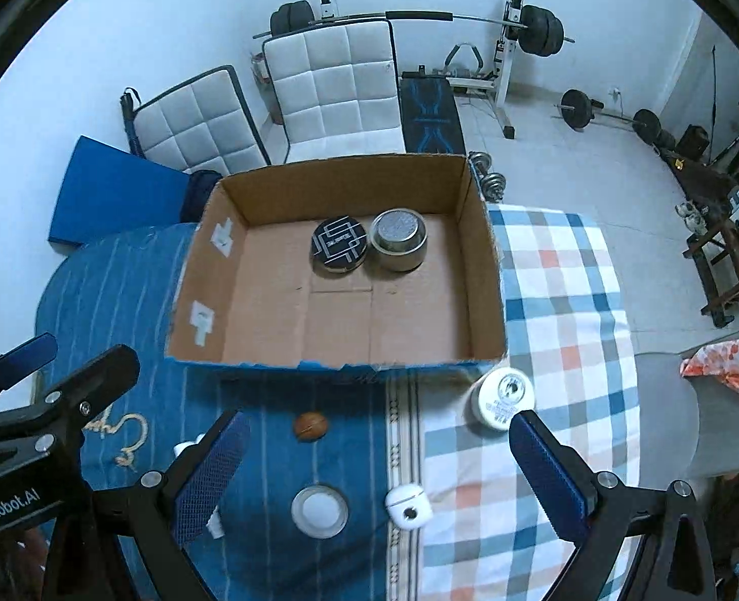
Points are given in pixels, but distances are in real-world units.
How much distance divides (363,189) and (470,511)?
415 millimetres

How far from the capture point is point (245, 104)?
2.410ft

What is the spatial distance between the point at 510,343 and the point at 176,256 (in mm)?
532

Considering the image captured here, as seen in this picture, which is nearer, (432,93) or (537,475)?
(537,475)

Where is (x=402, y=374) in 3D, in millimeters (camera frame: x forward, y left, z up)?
(284, -31, -69)

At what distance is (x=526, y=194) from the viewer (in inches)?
51.44

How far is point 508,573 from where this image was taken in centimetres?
23.5

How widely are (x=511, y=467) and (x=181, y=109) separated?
1.121m

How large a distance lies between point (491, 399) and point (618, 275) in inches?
51.74

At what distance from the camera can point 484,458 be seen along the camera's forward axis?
0.301m

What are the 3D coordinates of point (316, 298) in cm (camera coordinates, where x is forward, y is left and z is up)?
(39.6, 6.8, 0.3)

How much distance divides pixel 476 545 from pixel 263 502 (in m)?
0.258

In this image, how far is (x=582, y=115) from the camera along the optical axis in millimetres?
1388

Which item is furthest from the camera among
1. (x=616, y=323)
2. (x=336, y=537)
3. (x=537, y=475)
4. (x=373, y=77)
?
(x=373, y=77)

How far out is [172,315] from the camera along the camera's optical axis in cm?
29.1

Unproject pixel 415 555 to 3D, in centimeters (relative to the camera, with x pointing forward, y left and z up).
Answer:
(26.2, -5.0, -28.6)

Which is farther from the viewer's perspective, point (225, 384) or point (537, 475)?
point (225, 384)

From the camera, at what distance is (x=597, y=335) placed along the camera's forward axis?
0.337m

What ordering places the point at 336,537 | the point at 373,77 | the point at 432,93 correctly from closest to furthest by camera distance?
1. the point at 336,537
2. the point at 373,77
3. the point at 432,93

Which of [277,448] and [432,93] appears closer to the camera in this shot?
[277,448]

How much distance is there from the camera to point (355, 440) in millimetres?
325

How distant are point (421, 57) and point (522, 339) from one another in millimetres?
1939

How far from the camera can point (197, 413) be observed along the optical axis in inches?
13.86
